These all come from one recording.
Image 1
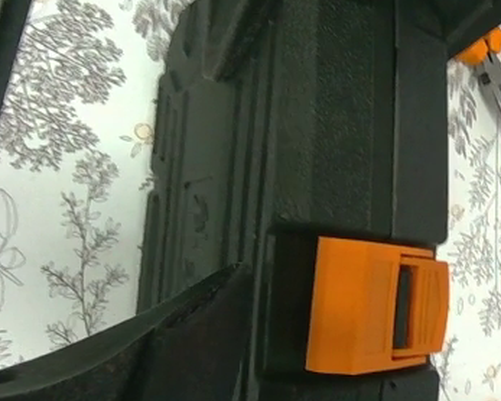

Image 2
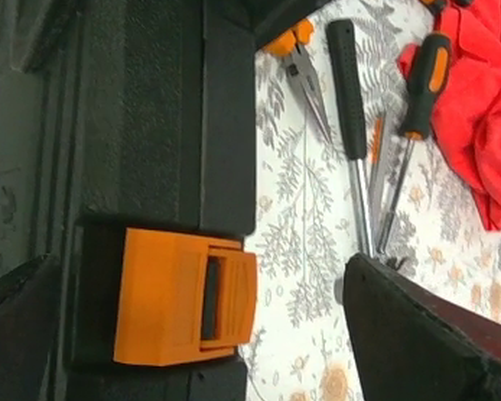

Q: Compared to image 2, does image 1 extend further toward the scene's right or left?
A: left
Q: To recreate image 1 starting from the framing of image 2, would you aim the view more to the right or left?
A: left
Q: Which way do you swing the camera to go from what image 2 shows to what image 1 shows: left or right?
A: left
